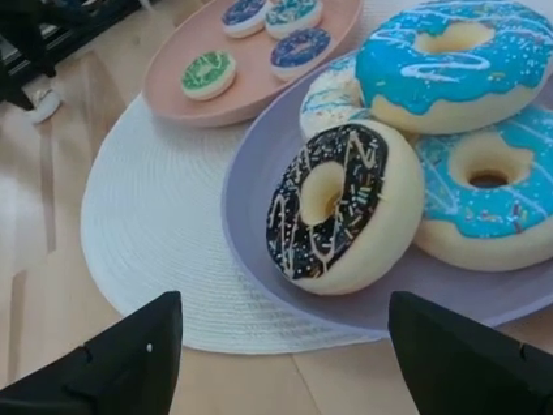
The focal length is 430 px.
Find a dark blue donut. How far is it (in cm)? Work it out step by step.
Location: (301, 47)
Opposite edges: (272, 57), (330, 37)
Span in the image = √((330 - 272)² + (57 - 37)²) = 61 px
Real span ≈ 4.4 cm
Distance from the camera = focal length · real span / span in the image = 430 · 4.4 / 61 = 31.0 cm
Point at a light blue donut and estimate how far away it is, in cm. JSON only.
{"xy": [493, 213], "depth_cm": 16.3}
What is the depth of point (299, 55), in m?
0.31
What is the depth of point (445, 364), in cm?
8.2
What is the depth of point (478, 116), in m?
0.17
